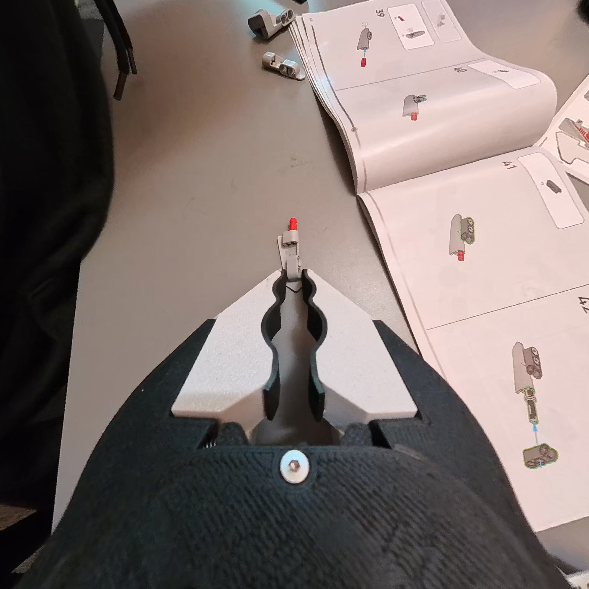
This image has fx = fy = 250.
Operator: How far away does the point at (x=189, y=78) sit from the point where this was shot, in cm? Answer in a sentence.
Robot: I'd estimate 20.9 cm.
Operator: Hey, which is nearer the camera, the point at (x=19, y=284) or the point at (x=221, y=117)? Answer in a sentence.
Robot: The closer one is the point at (x=19, y=284).
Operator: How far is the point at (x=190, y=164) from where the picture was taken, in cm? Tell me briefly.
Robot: About 18.5 cm from the camera.
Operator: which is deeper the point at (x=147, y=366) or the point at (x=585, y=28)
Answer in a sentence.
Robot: The point at (x=585, y=28) is the farther one.
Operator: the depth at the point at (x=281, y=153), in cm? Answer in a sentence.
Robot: It's roughly 18.3 cm from the lens.
